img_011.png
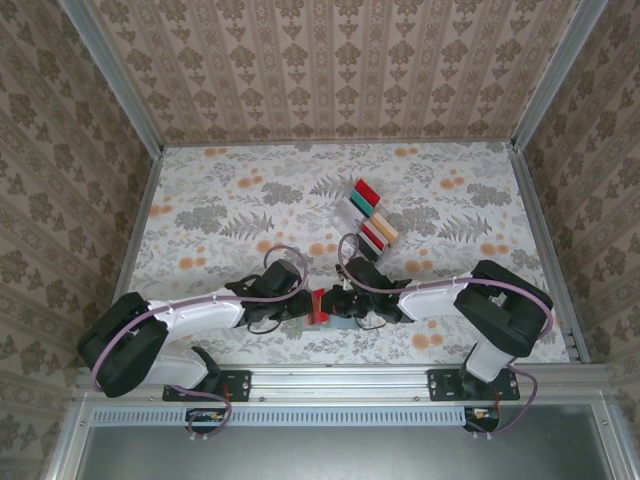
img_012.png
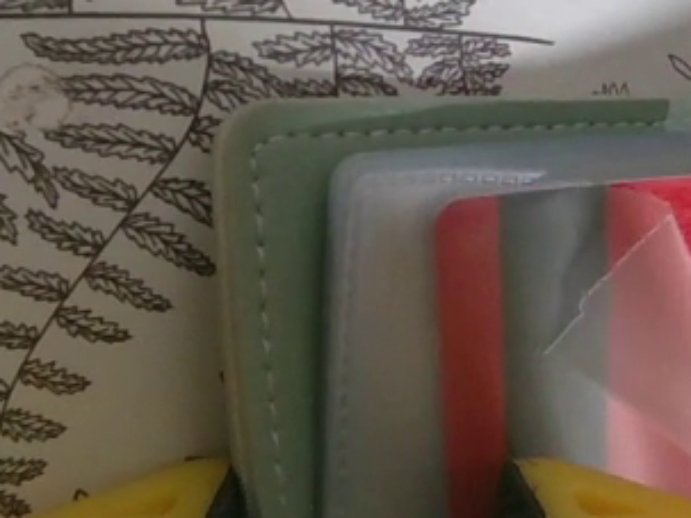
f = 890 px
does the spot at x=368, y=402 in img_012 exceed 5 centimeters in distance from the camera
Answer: yep
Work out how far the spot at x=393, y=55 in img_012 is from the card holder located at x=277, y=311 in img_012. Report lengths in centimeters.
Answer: Somewhere around 2.9 centimeters.
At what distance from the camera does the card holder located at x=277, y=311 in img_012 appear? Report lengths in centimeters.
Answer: About 8.9 centimeters from the camera.
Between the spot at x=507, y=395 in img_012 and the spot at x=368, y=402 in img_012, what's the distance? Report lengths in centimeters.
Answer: About 1.5 centimeters apart.
